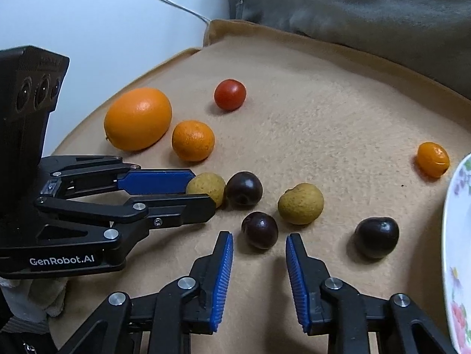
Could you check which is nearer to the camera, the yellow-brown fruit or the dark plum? dark plum
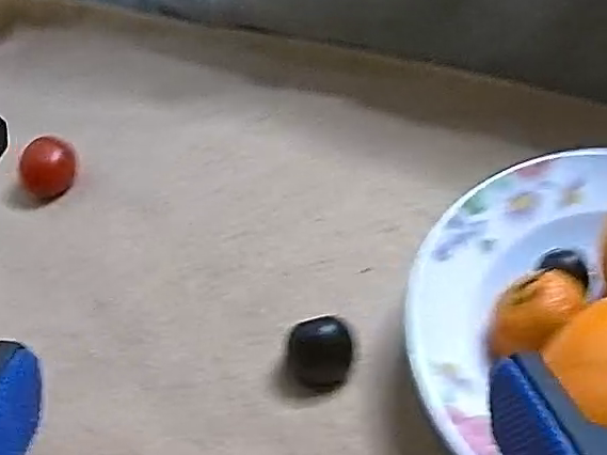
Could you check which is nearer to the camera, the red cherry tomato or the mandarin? mandarin
